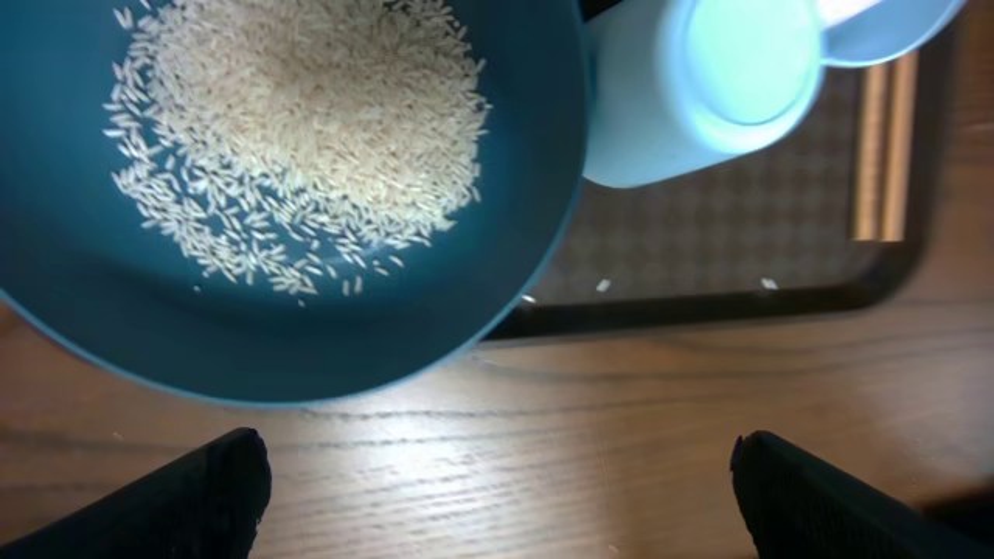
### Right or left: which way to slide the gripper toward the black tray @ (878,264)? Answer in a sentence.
Compared with the jaws, the black tray @ (878,264) is off to the right.

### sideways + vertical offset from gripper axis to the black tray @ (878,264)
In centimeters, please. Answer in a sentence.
In the gripper frame, pointing the fingers straight at the black tray @ (878,264) calls for a shift of 20.7 centimeters to the right and 4.0 centimeters down.

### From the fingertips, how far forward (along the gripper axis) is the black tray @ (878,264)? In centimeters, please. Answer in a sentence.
The approach depth from the fingertips to the black tray @ (878,264) is about 17.9 centimeters.

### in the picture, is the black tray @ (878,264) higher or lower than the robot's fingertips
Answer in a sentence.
The black tray @ (878,264) is higher in the picture.

